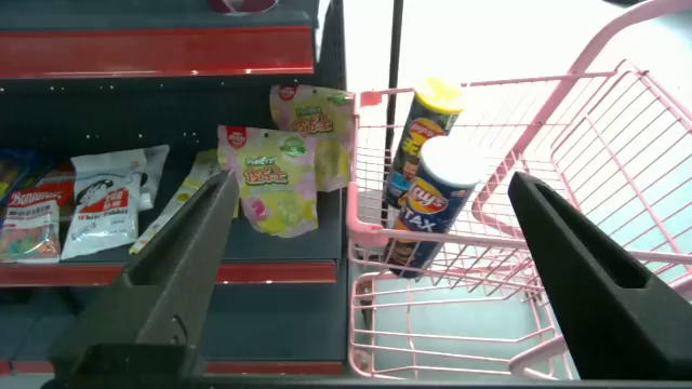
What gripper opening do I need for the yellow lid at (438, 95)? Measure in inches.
2.3 in.
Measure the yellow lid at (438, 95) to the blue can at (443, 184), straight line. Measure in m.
0.146 m.
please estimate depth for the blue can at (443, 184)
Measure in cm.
35.2 cm.
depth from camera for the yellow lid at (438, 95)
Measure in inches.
17.4 in.
